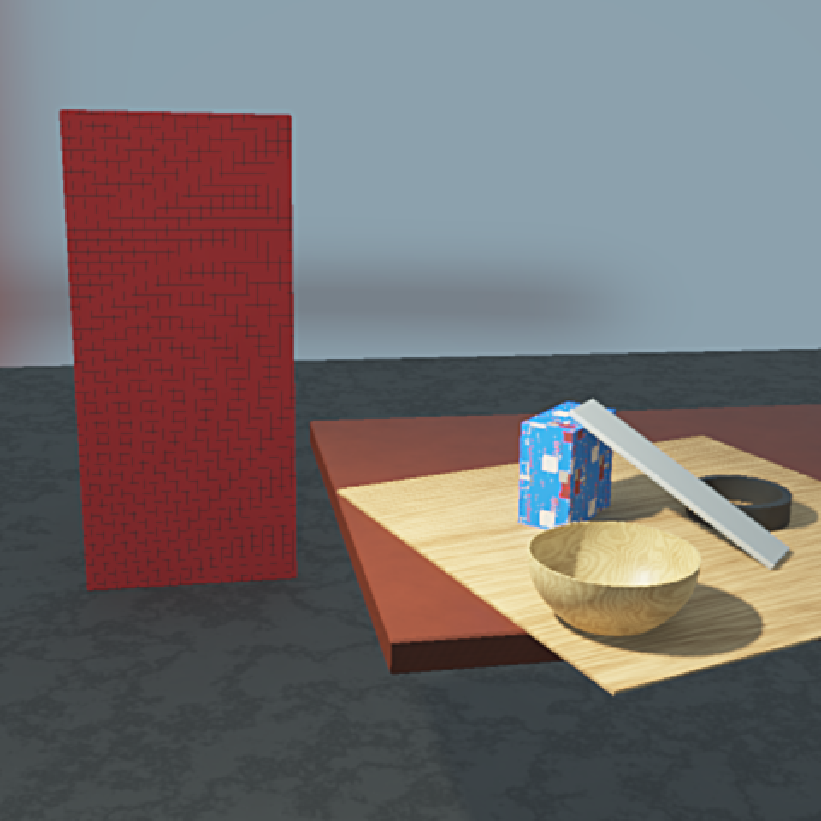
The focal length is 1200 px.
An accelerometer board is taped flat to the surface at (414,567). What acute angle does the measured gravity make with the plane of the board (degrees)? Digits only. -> 90
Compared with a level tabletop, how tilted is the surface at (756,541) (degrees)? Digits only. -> 28
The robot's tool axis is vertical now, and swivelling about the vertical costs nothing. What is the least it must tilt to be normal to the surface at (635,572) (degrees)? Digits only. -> 53
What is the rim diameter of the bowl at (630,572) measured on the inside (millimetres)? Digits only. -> 122
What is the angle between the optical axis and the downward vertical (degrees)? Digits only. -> 75
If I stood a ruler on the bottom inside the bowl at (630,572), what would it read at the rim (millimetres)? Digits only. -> 46
